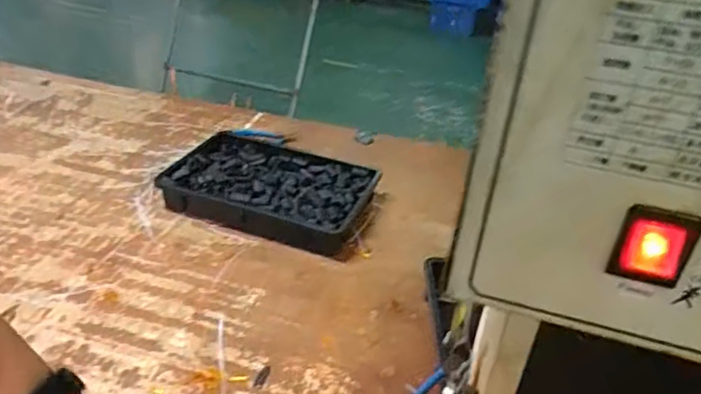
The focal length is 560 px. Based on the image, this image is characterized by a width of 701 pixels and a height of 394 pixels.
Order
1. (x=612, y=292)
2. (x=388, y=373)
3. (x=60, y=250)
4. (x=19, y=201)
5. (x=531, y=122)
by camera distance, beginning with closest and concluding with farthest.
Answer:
(x=531, y=122) → (x=612, y=292) → (x=388, y=373) → (x=60, y=250) → (x=19, y=201)

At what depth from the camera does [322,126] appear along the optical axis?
4.448 feet

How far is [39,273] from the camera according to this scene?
33.70 inches

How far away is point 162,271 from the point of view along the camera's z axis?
883mm

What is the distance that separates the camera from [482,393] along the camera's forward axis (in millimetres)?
357

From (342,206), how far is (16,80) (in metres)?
0.931

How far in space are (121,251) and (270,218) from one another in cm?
24.8

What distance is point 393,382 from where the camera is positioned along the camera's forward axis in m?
0.758

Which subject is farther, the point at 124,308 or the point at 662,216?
the point at 124,308

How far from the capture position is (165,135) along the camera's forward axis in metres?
1.260

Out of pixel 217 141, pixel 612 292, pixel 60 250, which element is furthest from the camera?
pixel 217 141

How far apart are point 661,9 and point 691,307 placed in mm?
119

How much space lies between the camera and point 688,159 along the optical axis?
0.630 ft

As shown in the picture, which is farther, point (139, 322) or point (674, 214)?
point (139, 322)

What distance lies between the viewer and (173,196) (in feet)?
3.261

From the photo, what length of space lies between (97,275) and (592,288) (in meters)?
0.814

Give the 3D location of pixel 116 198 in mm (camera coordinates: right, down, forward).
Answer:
(-430, 2, 1023)

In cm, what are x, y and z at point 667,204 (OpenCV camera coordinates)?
(11.6, 0.3, 20.3)

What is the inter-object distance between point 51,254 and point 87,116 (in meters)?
0.491

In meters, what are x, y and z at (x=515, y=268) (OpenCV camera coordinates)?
(0.072, 0.031, 0.241)

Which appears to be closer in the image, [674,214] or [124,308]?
[674,214]

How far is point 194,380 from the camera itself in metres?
0.724

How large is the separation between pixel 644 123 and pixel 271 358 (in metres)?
0.663
